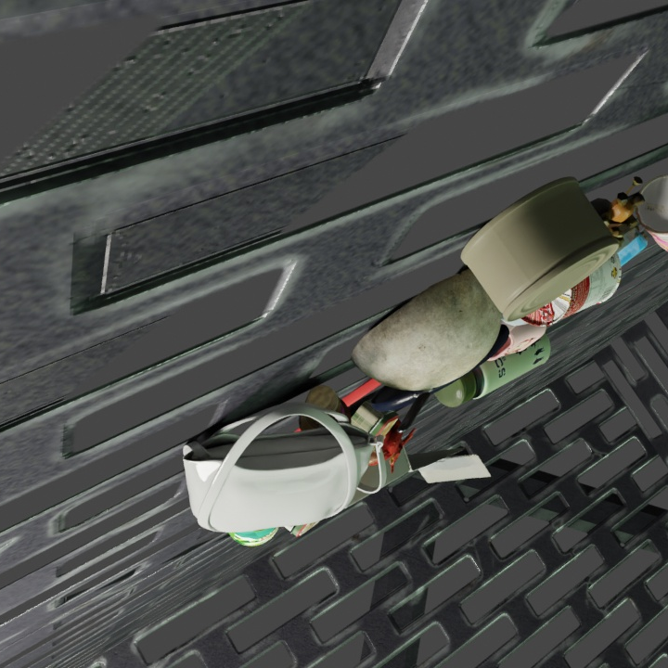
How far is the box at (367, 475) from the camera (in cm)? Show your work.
Opposite edges: (312, 389), (312, 528)
Physical span across the view ≈ 19.3 cm
Span in the image = 528 − 389 = 139 px
Focal length ≈ 850 px
Distance = focal length × physical span ÷ span in the image = 850 × 19.3 ÷ 139 = 118.0 cm
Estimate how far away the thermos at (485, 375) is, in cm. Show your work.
Opposite edges: (439, 403), (550, 343)
Physical span across the view ≈ 20.5 cm
Span in the image = √((550 − 439)² + (403 − 343)²) = 126 px
Distance = focal length × physical span ÷ span in the image = 850 × 20.5 ÷ 126 = 138.3 cm
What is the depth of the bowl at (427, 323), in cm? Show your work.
Opposite edges: (367, 376), (486, 293)
Physical span across the view ≈ 15.2 cm
Span in the image = √((486 − 367)² + (376 − 293)²) = 145 px
Distance = focal length × physical span ÷ span in the image = 850 × 15.2 ÷ 145 = 89.1 cm
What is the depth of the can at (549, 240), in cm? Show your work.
Opposite edges: (481, 286), (594, 209)
Physical span across the view ≈ 12.6 cm
Span in the image = √((594 − 481)² + (286 − 209)²) = 137 px
Distance = focal length × physical span ÷ span in the image = 850 × 12.6 ÷ 137 = 78.2 cm
